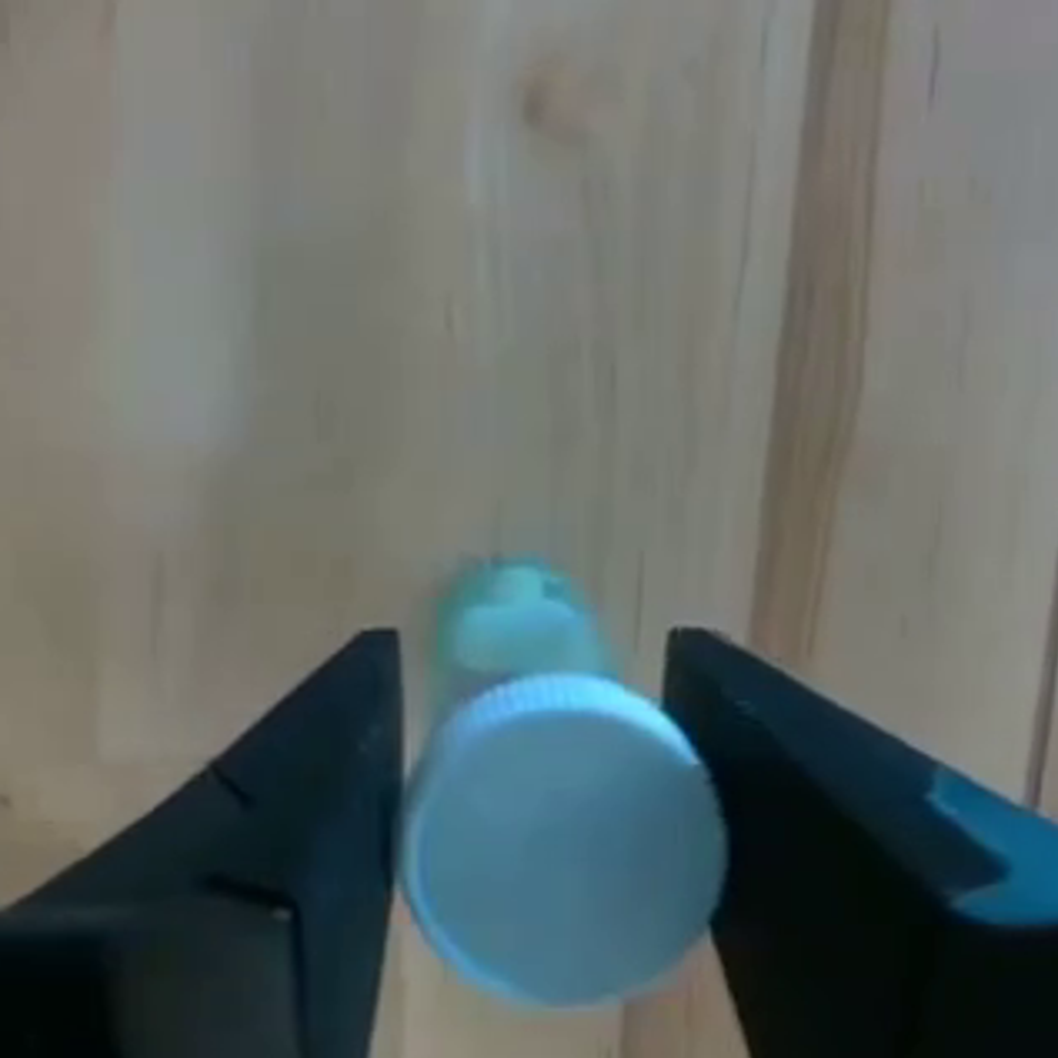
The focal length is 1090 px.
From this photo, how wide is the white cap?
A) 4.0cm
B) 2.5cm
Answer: B
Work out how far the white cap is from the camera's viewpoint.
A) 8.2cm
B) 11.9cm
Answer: A
